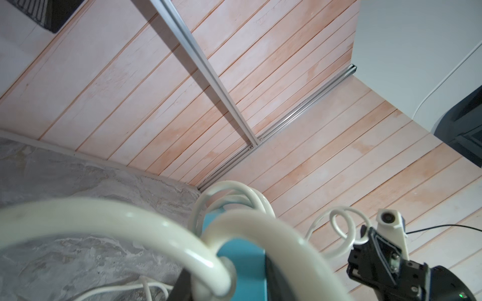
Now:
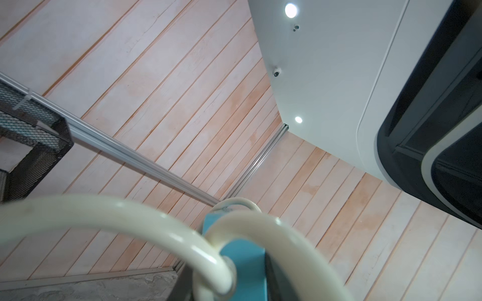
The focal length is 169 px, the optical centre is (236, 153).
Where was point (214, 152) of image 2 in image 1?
[266, 75]
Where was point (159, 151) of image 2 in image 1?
[212, 48]
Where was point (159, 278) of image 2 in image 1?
[186, 191]
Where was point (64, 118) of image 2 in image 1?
out of view
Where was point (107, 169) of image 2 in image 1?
[155, 51]
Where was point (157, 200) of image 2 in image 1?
[197, 113]
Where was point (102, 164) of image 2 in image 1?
[150, 40]
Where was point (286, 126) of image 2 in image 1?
[354, 67]
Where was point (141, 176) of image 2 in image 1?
[188, 76]
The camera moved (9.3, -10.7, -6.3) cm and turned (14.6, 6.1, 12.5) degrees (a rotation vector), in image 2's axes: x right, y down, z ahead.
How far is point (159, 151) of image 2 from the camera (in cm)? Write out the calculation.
In image 1: (212, 48)
Lens distortion: small, but non-square pixels can throw off triangulation
Depth ≈ 53.9 cm
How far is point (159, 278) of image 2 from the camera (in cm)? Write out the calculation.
In image 1: (186, 191)
Lens distortion: small, but non-square pixels can throw off triangulation
Depth ≈ 71.8 cm
